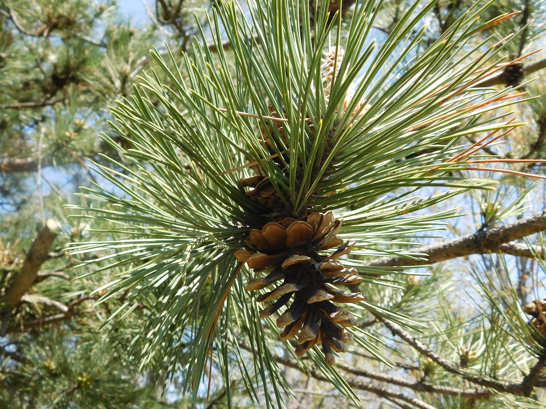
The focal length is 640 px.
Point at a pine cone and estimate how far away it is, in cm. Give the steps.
Pixel: (304, 280)
Edges: (282, 221), (335, 360)
Size in pixels = sqrt((335 - 282)^2 + (360 - 221)^2) = 149 px
Real size: about 7.7 cm
Depth = focal length * real size / size in pixels = 640 * 7.7 / 149 = 33.1 cm
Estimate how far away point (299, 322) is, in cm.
32.7
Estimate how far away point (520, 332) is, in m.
0.453
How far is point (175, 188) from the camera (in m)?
0.359
